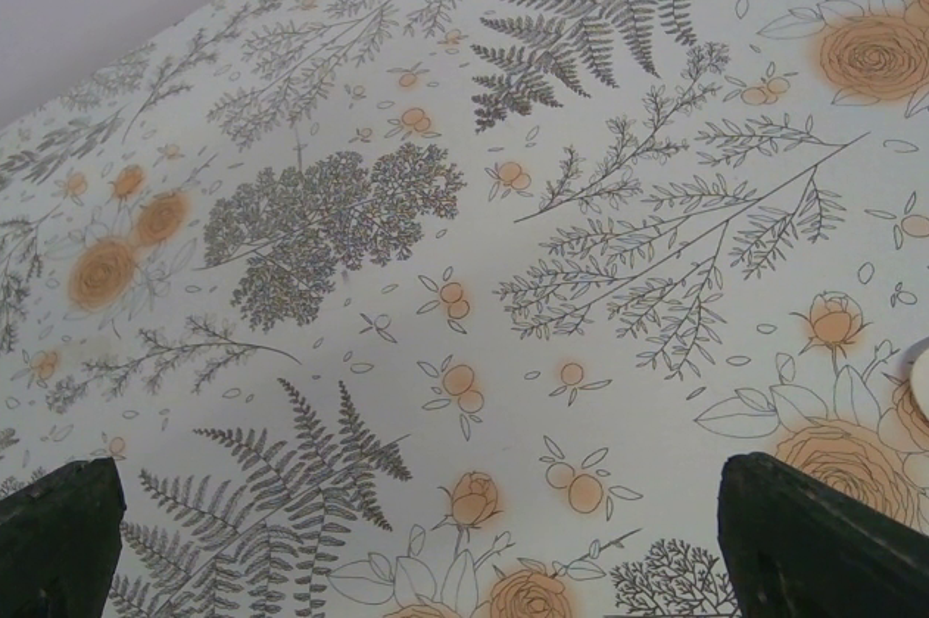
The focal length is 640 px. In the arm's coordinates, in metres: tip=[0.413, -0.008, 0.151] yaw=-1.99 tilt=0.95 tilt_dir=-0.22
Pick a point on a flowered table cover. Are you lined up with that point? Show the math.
Flowered table cover: pixel (504, 228)
Spot straight below the gripper: (533, 552)
Error right in the image ≈ 0.000 m
Error up in the image ≈ 0.125 m
Image right, in the arm's axes = (cos(yaw), sin(yaw)) = (cos(-1.99), sin(-1.99)) = (-0.407, -0.913)
Image up, in the arm's axes = (-sin(yaw), cos(yaw)) = (0.913, -0.407)
Move = error right × image right + error up × image up = 0.000 × (-0.407, -0.913) + 0.125 × (0.913, -0.407) = (0.114, -0.051) m
Goal = tip + move = (0.413, -0.008) + (0.114, -0.051) = (0.527, -0.059) m
Distance to move = √(0.114² + (-0.051)²) = 0.125 m
Lined up (within 0.02 m)? 0.125 ≥ 0.02, so no
